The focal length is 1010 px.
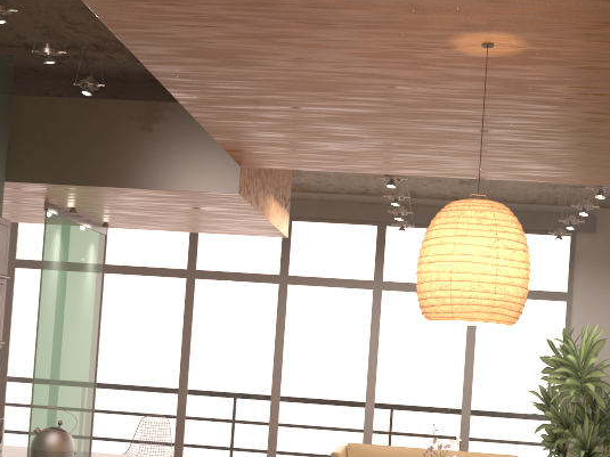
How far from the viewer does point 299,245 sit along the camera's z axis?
429 inches

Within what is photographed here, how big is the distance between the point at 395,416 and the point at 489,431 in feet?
3.30

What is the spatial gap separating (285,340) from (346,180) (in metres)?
1.91

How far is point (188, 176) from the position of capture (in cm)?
658

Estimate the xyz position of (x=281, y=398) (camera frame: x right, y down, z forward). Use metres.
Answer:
(-0.26, 1.82, 10.70)

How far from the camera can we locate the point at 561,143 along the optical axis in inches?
206

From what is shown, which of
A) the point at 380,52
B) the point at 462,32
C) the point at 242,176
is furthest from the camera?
the point at 242,176

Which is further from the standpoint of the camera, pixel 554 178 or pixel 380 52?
pixel 554 178

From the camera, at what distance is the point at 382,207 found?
10.8 metres

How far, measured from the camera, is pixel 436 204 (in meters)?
10.8

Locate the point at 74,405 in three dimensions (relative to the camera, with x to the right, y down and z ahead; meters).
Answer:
(-1.89, 1.45, 8.21)

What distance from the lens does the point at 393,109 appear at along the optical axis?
15.8ft

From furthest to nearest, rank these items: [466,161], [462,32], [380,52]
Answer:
1. [466,161]
2. [380,52]
3. [462,32]

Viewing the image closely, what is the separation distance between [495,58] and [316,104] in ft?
3.68

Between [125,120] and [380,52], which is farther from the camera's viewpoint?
[125,120]

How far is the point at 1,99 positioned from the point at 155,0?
337 centimetres

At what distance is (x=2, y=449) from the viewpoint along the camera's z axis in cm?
625

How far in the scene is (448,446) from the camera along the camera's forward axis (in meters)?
7.72

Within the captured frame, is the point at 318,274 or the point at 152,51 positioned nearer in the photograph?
the point at 152,51

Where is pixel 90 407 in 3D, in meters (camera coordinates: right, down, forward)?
(-1.84, 1.54, 8.59)

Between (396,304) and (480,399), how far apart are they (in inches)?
52.8

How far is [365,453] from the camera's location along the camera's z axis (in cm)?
929

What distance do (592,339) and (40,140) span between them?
5.01 metres
